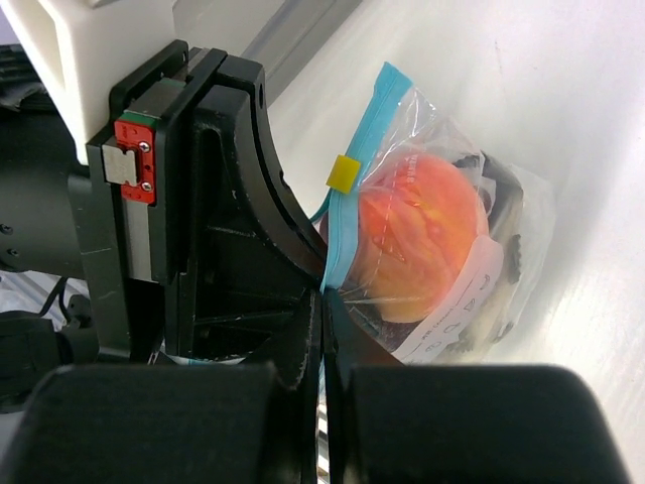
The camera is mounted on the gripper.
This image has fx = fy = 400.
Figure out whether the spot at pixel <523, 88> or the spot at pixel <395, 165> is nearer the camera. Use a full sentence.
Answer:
Measured from the camera, the closer of the spot at pixel <395, 165> and the spot at pixel <523, 88> is the spot at pixel <395, 165>.
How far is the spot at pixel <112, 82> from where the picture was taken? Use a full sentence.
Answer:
In camera coordinates, the spot at pixel <112, 82> has a depth of 9.3 cm.
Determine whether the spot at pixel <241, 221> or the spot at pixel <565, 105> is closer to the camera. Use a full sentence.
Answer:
Of the spot at pixel <241, 221> and the spot at pixel <565, 105>, nearest the camera position is the spot at pixel <241, 221>.
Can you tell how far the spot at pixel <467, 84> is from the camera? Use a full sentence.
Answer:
Along the camera's viewing axis, the spot at pixel <467, 84> is 30.4 cm out.
